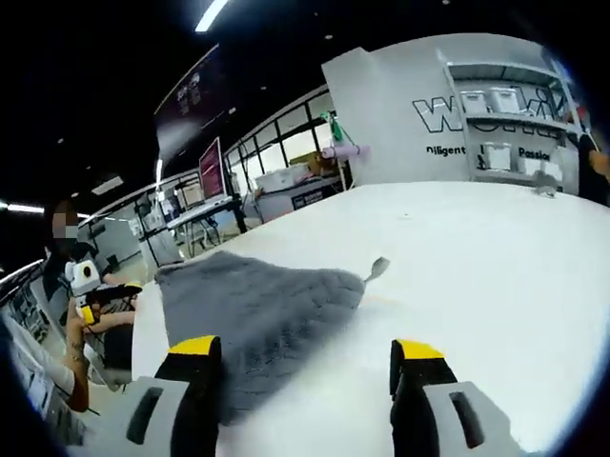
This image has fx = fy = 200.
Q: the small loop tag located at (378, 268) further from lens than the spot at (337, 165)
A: nope
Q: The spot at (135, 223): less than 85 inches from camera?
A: nope
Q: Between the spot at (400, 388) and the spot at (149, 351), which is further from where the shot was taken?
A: spot at (149, 351)
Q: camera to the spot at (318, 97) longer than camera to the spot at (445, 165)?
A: yep
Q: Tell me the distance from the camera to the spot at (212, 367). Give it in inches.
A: 2.8
